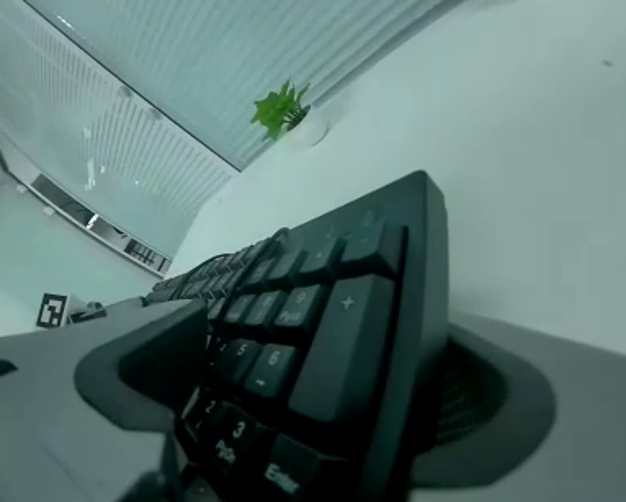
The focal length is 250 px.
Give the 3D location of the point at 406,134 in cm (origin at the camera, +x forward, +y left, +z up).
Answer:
(19.4, -8.4, 9.9)

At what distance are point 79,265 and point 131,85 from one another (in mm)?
1573

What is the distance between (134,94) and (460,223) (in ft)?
2.337

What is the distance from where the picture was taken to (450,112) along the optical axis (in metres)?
0.162

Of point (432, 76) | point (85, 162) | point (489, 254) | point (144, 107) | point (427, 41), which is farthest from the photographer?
point (85, 162)

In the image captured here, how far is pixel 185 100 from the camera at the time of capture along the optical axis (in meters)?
0.460

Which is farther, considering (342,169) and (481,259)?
(342,169)

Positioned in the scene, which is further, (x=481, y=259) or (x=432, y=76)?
(x=432, y=76)

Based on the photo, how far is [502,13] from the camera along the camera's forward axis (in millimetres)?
140

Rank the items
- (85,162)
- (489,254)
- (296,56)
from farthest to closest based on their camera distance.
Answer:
(85,162)
(296,56)
(489,254)

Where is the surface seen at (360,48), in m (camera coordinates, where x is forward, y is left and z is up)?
(0.318, -0.085, 0.331)

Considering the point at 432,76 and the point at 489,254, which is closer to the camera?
the point at 489,254

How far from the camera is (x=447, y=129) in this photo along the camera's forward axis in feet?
0.521

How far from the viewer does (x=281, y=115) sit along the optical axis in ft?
0.998

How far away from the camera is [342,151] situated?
26.5cm

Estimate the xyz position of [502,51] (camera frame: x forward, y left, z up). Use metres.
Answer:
(0.134, -0.165, 0.155)

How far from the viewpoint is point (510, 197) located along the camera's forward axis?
0.354 feet

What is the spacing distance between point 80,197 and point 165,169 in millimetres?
791

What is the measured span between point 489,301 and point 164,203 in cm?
100.0

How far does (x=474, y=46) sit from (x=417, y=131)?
0.115m

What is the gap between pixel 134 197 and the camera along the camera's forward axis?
2.788 feet

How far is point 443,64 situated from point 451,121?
97mm

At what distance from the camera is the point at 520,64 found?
0.118 meters
